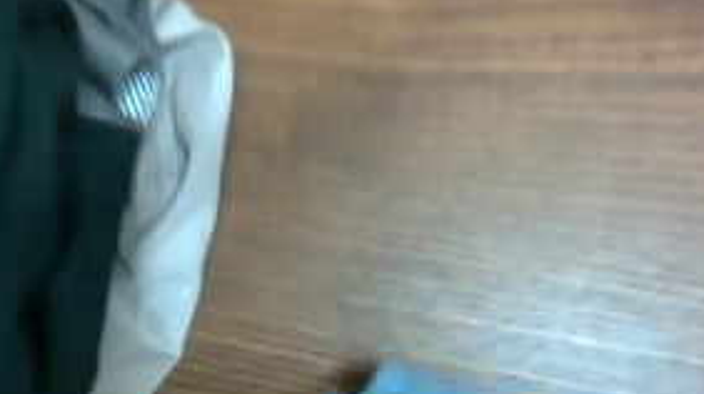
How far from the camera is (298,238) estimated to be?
0.894 feet

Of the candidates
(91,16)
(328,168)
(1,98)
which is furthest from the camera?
(328,168)

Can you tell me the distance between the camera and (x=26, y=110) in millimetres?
158

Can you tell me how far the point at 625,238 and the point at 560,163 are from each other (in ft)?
0.099

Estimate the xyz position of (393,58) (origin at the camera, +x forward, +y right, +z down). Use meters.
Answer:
(0.286, 0.013, -0.047)

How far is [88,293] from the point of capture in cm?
17.9

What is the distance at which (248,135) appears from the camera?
0.915ft

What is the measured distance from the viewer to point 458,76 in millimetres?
286

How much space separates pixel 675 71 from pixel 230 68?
0.143 meters

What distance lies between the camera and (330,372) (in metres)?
0.264

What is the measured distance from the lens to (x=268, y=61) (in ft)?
0.935

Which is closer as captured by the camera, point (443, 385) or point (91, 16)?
point (91, 16)

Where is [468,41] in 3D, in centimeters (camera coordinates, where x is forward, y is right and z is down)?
(28.8, 3.8, -5.3)

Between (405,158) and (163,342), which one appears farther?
(405,158)

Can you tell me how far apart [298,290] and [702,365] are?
12.3cm

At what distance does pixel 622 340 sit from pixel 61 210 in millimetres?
181

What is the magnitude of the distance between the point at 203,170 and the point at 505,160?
9.9cm

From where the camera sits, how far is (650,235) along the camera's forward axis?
27.6 cm

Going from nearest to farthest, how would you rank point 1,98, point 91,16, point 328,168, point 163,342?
1. point 1,98
2. point 91,16
3. point 163,342
4. point 328,168

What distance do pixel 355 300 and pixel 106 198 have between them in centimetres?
11.1

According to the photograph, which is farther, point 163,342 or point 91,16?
point 163,342

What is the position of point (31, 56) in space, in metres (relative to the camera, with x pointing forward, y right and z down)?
(0.159, -0.066, -0.029)

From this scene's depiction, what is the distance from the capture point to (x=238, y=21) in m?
0.288
